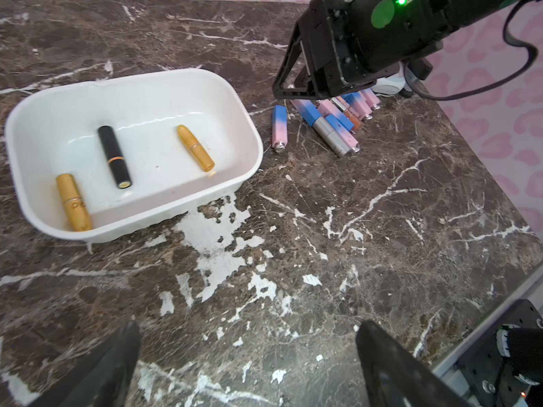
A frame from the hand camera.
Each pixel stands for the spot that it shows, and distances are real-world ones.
Pixel <96, 170> and pixel <260, 321> sit about 10.4 inches from each other.
Taking depth into account, pixel <239, 264> and pixel <312, 133> are 10.0 inches apart.
A straight line from pixel <520, 252> to pixel <257, 327> would be 20.7 inches long.
Pixel <520, 252> is at a depth of 18.7 inches.
From the viewpoint of this photo, pixel <312, 133> is 16.3 inches away.
